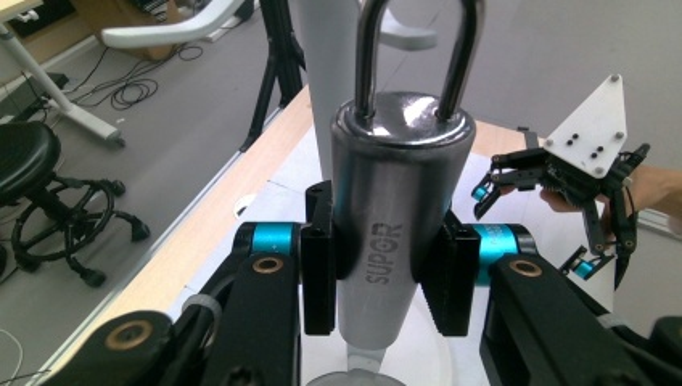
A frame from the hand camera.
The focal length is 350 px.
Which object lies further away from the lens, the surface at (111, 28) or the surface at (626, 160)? surface at (111, 28)
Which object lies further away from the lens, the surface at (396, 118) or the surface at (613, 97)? surface at (613, 97)
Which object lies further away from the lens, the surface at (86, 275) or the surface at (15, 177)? surface at (86, 275)
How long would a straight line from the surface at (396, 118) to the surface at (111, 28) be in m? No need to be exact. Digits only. 2.33
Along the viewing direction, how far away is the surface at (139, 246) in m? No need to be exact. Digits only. 1.25
